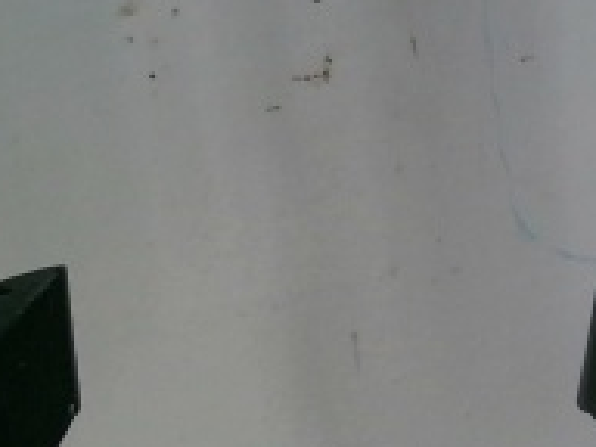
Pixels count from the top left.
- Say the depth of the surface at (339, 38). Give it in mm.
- approximately 227 mm
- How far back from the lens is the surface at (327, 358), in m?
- approximately 0.238 m
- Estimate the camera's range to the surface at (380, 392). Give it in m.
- approximately 0.241 m
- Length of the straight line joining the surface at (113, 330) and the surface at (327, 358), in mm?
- approximately 76 mm
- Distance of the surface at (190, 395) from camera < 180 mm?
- no
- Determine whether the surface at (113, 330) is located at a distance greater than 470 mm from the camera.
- no
